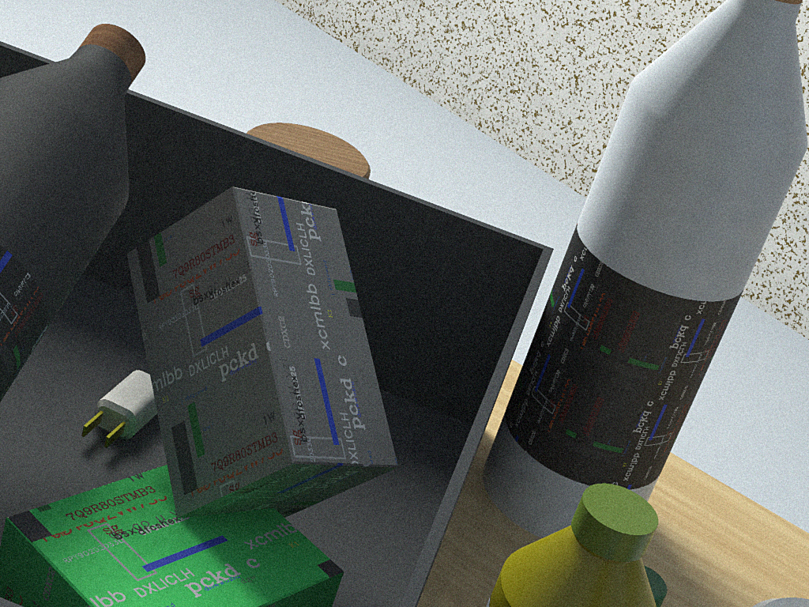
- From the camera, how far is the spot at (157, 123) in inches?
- Looking through the camera, the spot at (157, 123) is about 33.6 in away.
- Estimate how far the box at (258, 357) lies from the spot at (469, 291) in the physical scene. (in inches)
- The straight-line distance between the spot at (469, 291) and the box at (258, 357) is 8.8 in.
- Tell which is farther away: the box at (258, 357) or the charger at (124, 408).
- Ranking the box at (258, 357) and the charger at (124, 408) by depth, the farther comes out as the charger.
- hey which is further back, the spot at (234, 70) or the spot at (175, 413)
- Between the spot at (175, 413) and the spot at (234, 70), the one that lies farther from the camera is the spot at (234, 70).
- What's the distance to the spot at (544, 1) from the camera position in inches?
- Relative to the camera, the spot at (544, 1) sits at a depth of 136.9 in.
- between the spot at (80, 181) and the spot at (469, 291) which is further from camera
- Comparing the spot at (80, 181) with the spot at (469, 291), the object at greater depth is the spot at (469, 291).
